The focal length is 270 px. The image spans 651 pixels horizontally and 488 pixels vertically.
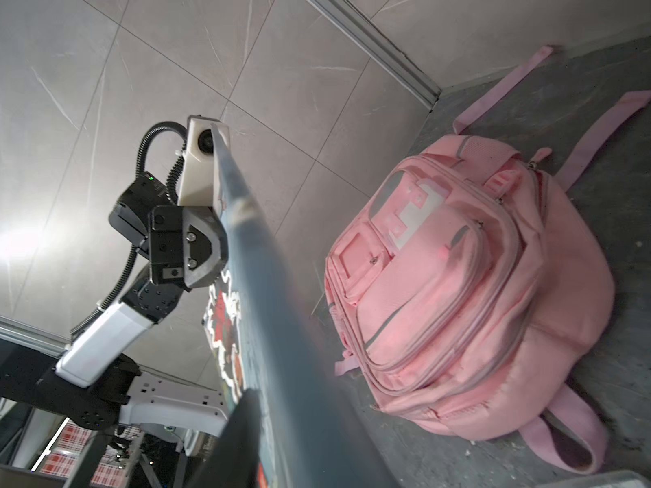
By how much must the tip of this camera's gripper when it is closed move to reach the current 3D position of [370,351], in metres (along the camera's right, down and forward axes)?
(0.074, 0.094, 0.308)

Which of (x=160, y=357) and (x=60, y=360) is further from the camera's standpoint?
(x=160, y=357)

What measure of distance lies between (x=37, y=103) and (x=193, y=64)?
345 mm

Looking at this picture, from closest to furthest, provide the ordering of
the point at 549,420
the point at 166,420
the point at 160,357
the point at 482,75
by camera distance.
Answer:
the point at 549,420, the point at 166,420, the point at 482,75, the point at 160,357

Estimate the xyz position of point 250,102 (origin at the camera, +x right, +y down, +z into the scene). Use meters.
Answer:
(-0.186, -0.322, 0.647)

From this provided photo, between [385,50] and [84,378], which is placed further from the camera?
[385,50]

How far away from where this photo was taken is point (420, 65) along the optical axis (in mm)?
688

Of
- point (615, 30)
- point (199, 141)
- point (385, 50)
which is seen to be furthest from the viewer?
point (385, 50)

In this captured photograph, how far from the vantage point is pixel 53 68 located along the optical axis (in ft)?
1.71

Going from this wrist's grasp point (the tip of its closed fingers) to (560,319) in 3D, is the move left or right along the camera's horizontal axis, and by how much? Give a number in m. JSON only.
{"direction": "right", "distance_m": 0.214}

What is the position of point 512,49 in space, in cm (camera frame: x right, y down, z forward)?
(32.1, -31.7, 51.5)

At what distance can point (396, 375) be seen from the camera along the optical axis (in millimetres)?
358

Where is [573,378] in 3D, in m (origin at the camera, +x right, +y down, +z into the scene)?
(0.221, 0.114, 0.275)

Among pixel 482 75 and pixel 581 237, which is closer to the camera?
pixel 581 237

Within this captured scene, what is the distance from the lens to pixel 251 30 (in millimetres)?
609

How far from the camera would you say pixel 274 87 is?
654 millimetres

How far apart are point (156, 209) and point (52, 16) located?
0.64m

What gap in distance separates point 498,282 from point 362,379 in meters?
0.30

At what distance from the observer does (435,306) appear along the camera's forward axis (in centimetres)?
33.6

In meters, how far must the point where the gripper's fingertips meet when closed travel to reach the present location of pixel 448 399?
0.26

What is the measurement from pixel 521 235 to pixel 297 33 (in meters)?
0.62

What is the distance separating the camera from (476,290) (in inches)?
12.12

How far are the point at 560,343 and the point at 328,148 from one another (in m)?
0.60

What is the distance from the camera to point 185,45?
22.81 inches

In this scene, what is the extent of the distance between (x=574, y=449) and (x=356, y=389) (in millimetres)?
301

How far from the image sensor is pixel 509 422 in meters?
0.26

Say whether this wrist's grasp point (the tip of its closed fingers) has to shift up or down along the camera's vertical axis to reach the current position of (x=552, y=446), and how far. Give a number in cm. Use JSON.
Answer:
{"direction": "down", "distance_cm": 11.0}
